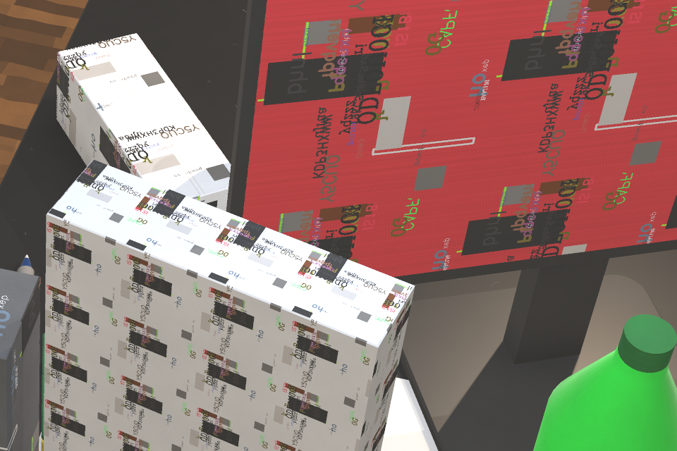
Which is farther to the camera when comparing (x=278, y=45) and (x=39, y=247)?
(x=39, y=247)

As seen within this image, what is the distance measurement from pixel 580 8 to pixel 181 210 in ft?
0.97

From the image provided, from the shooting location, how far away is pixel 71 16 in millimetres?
3135

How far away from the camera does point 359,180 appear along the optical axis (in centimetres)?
121.4

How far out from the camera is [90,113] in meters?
1.49

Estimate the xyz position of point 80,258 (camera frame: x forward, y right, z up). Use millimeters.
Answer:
(1046, -146, -19)

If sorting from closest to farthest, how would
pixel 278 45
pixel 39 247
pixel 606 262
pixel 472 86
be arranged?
pixel 278 45
pixel 472 86
pixel 606 262
pixel 39 247

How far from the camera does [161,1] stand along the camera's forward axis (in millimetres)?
1712

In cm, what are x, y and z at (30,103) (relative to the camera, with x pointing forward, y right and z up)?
(296.1, -49.2, 19.4)

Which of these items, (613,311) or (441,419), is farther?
(613,311)

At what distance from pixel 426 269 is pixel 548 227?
9.1 centimetres

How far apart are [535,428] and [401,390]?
0.10 meters

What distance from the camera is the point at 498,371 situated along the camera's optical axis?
1.41m

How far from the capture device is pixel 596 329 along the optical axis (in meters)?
1.46

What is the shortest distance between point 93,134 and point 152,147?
7.2cm

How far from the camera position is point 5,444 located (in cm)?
116.5

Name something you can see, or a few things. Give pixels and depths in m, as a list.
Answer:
- box (137, 120): 1.475 m

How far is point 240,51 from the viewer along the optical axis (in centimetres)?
167.2
